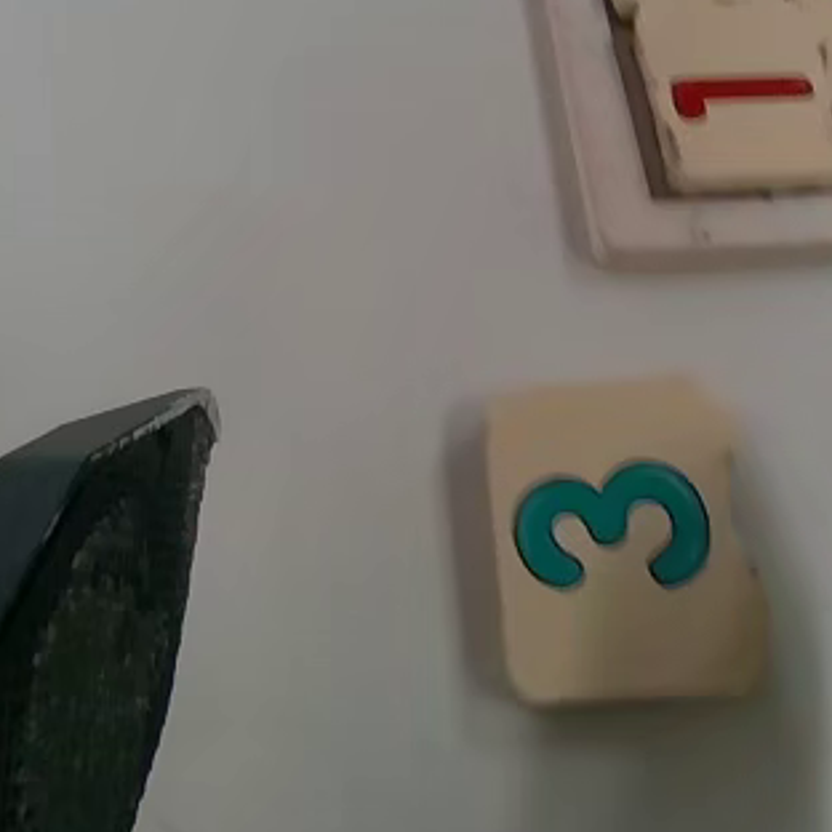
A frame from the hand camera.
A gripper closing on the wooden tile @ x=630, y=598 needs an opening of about 2.5 centimetres.
